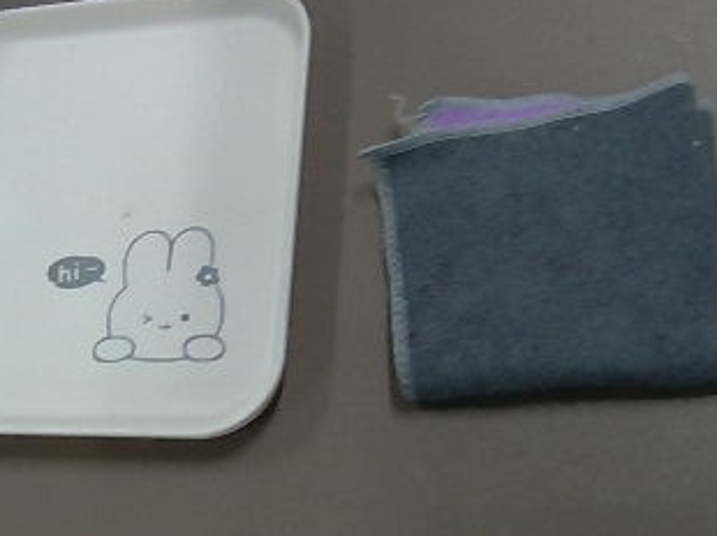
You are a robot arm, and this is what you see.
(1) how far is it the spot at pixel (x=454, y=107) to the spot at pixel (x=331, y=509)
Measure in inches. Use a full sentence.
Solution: The actual distance between the spot at pixel (x=454, y=107) and the spot at pixel (x=331, y=509) is close to 6.9 inches.
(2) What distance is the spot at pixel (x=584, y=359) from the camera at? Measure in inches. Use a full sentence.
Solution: The spot at pixel (x=584, y=359) lies at roughly 15.7 inches from the camera.
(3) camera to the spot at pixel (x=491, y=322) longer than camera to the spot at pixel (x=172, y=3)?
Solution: no
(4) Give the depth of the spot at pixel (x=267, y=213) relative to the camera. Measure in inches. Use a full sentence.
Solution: The spot at pixel (x=267, y=213) sits 18.2 inches from the camera.
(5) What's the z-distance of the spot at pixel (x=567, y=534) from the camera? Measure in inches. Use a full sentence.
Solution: The camera is separated from the spot at pixel (x=567, y=534) by 15.2 inches.
